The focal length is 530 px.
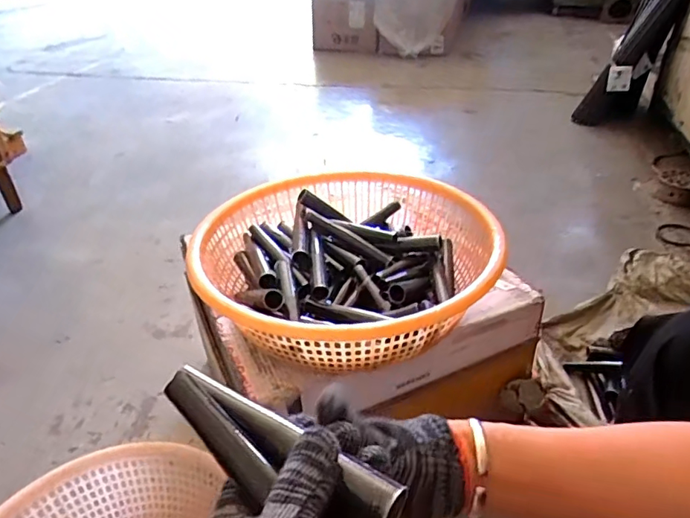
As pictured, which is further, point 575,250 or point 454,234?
point 575,250

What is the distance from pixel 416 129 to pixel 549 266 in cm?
105.5

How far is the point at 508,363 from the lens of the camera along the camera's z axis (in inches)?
31.17

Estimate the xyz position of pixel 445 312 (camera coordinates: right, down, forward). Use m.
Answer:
(0.106, 0.056, 0.551)

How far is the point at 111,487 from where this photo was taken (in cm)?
78.1

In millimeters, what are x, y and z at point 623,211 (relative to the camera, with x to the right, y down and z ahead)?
(809, -137, 1521)

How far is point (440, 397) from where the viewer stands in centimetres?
76.0

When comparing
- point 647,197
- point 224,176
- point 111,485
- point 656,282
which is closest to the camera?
point 111,485

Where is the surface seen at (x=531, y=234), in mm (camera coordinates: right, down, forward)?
(499, -67, 1403)

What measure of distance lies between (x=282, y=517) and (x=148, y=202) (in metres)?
1.659

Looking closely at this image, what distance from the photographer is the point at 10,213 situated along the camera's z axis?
162.4cm

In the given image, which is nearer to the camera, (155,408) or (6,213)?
(155,408)

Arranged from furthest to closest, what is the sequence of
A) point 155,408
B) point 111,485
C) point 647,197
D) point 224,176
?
point 224,176 → point 647,197 → point 155,408 → point 111,485

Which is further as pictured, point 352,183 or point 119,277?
point 119,277

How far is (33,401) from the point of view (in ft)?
3.341

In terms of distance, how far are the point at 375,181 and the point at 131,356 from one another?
0.644 metres

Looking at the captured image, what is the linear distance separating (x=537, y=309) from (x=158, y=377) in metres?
0.726

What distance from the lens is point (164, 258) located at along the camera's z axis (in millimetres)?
1412

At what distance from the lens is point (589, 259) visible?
134.0cm

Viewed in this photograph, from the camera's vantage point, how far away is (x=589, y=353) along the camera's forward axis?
102.2cm

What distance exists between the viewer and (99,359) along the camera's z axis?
43.37 inches

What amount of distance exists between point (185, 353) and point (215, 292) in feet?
1.841

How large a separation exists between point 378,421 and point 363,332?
201 millimetres
